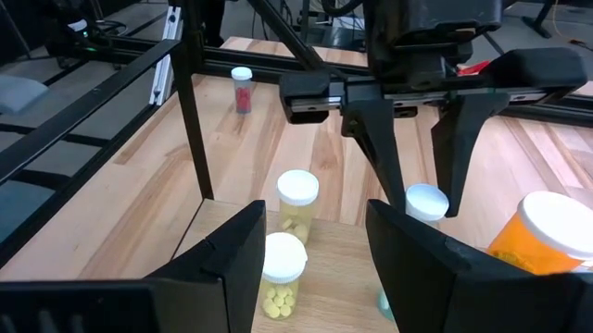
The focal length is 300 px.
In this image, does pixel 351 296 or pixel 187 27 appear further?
pixel 187 27

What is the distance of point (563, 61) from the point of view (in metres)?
0.176

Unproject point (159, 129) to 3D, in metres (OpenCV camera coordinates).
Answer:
(-0.177, -0.045, 0.398)

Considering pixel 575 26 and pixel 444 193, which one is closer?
pixel 444 193

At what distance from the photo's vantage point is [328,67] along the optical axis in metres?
0.476

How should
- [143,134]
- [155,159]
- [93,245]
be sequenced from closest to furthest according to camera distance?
[93,245], [155,159], [143,134]

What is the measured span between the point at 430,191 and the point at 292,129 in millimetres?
250

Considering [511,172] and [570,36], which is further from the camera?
[570,36]

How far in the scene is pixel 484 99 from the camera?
0.593ft

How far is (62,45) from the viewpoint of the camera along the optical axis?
1.753 ft

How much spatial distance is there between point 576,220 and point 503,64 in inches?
4.05

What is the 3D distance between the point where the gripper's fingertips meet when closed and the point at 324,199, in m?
0.217

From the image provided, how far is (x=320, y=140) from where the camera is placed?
1.317 ft

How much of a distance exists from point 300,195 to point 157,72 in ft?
1.217

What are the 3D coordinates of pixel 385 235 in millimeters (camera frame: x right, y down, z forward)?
(27, 21, 89)

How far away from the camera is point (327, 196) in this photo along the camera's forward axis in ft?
1.072

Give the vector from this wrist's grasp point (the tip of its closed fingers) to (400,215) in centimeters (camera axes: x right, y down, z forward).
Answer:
(2.1, -0.3, -1.9)

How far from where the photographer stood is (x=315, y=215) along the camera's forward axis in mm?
308

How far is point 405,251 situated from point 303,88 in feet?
0.432

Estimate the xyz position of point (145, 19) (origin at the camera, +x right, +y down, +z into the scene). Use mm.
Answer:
(-1446, -1407, 2913)

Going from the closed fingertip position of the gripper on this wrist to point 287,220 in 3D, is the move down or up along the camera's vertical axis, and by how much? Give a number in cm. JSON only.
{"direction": "down", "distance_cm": 2.0}

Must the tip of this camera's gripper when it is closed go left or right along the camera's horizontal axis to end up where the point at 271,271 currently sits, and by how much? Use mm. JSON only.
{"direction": "left", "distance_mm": 21}

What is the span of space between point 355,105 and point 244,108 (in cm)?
27.4

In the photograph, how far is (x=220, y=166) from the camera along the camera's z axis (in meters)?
0.354

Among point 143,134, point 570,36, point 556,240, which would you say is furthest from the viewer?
point 570,36

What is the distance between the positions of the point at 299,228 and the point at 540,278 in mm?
181

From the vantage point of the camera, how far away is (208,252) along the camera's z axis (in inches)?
2.63
